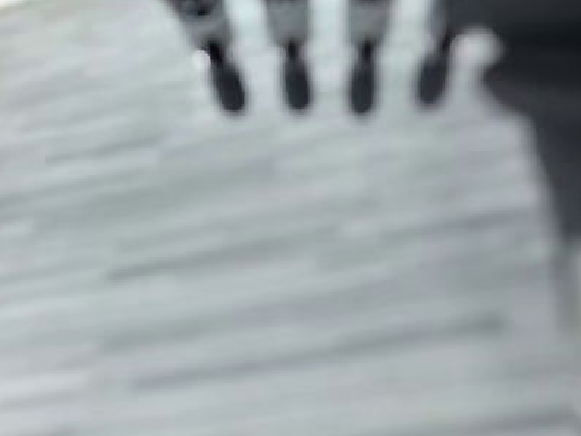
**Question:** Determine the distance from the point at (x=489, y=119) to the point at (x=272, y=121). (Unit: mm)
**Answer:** About 405 millimeters.

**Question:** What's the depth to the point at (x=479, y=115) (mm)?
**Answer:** About 777 millimeters.

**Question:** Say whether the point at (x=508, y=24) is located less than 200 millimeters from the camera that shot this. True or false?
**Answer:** True.

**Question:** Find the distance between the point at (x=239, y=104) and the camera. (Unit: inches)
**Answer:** About 8.5 inches.

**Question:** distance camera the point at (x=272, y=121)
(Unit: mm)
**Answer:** About 936 millimeters.

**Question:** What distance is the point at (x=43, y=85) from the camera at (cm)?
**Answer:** About 130.3 centimeters.

